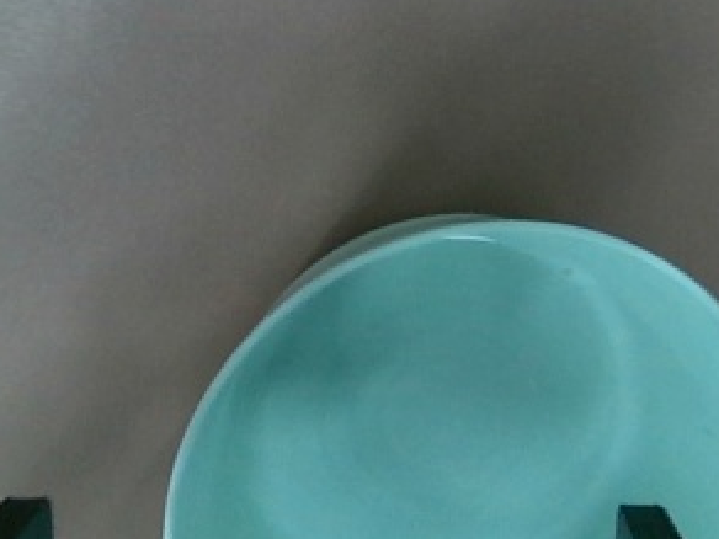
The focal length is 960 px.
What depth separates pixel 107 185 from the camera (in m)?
0.194

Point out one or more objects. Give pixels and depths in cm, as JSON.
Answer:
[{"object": "bowl", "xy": [466, 449], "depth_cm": 22.4}]

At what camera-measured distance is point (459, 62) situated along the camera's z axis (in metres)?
0.194

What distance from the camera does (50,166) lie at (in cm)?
19.2

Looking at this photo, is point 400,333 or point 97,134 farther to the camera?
point 400,333

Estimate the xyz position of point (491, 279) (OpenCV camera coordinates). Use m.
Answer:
(0.029, 0.002, 0.210)

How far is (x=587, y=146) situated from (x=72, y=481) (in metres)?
0.133

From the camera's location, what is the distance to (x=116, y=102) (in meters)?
0.189

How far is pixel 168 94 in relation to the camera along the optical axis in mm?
190

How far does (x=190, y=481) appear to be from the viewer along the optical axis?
0.181m

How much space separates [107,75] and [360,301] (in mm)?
71

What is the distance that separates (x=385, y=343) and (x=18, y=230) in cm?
8.0

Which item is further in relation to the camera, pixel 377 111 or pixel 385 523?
pixel 385 523

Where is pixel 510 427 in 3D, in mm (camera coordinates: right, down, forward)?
(35, 36, 223)

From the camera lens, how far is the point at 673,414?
0.211 m

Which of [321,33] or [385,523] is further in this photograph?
[385,523]

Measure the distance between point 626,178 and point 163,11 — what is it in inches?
4.12

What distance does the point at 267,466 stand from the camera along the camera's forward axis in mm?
216
